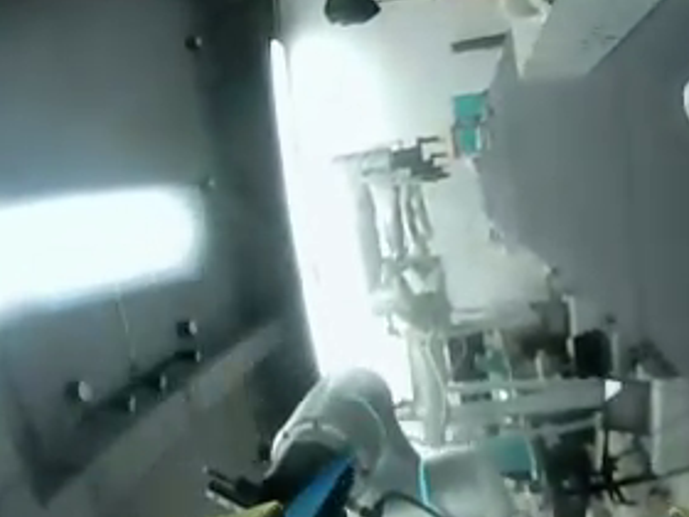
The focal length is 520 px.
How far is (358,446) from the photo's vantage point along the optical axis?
0.448m

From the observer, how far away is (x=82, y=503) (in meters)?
2.000

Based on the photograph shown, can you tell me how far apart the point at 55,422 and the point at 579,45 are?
2676 millimetres

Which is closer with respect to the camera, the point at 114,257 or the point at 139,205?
the point at 114,257

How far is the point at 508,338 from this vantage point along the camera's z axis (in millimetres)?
3983

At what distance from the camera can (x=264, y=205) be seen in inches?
186.10

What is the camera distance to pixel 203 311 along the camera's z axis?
4.010 m

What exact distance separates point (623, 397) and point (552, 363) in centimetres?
190.6

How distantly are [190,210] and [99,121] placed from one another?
120.0 cm

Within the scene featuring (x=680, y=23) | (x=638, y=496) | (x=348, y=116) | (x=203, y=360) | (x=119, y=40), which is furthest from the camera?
(x=348, y=116)

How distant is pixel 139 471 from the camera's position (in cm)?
250.0

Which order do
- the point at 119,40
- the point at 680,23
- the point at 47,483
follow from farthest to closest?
the point at 119,40, the point at 47,483, the point at 680,23

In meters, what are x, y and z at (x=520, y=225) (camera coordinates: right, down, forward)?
(0.600, -0.122, 1.724)

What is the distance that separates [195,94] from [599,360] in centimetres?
376.5

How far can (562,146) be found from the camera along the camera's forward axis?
91.2 cm

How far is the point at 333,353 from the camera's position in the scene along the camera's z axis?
472.2cm

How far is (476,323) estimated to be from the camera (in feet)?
12.858

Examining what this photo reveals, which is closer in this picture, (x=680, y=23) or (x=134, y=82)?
(x=680, y=23)

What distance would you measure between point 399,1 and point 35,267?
3.852 metres

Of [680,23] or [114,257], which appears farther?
[114,257]

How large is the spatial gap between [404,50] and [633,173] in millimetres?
4349

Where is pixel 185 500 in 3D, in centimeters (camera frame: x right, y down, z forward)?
(-118.2, 158.4, 320.9)

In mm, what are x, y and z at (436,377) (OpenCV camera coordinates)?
(350, 460, 1947)
